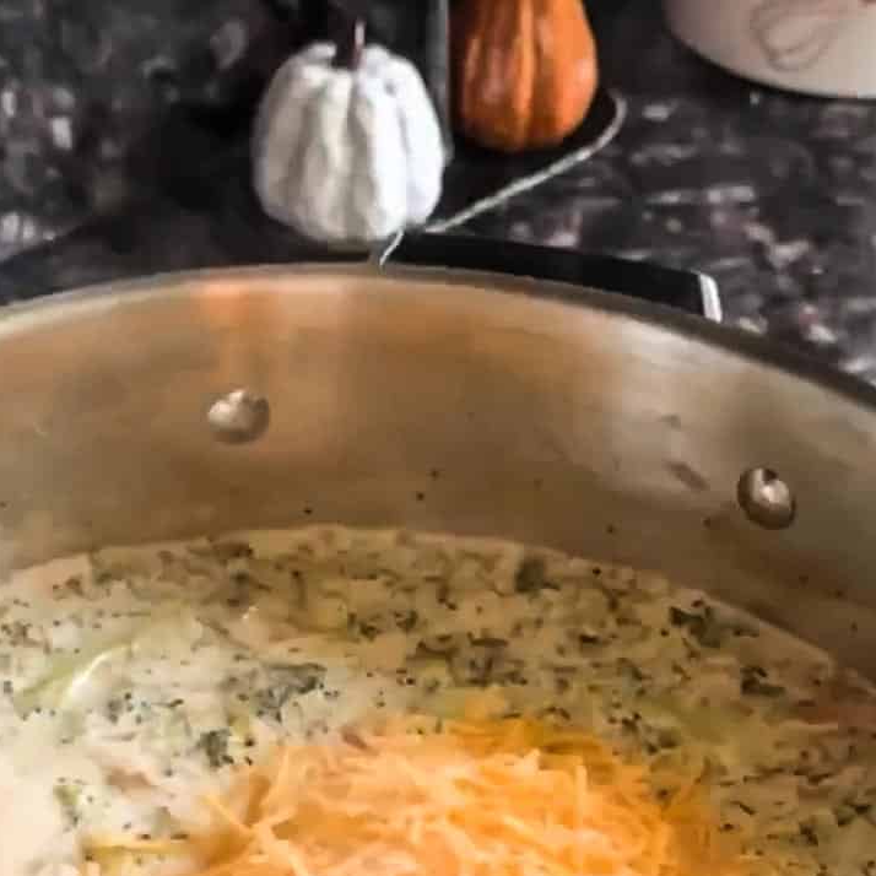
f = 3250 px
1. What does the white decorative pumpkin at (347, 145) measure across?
about 5.5 cm
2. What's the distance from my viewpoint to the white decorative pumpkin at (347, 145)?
about 89.2 cm
